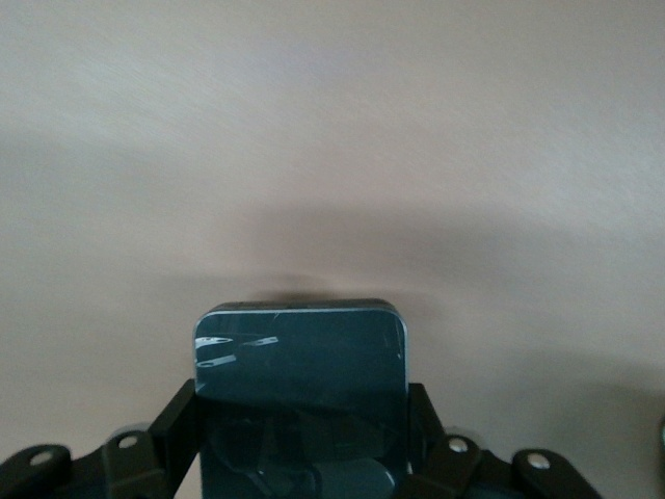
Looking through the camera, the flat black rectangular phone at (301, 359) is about 0.14 meters away.
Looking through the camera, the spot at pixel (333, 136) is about 0.18 meters away.
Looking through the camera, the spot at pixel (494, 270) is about 0.19 meters away.
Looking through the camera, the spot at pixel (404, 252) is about 0.19 meters away.
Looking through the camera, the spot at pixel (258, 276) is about 0.19 meters away.
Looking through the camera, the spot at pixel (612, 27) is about 0.17 meters away.
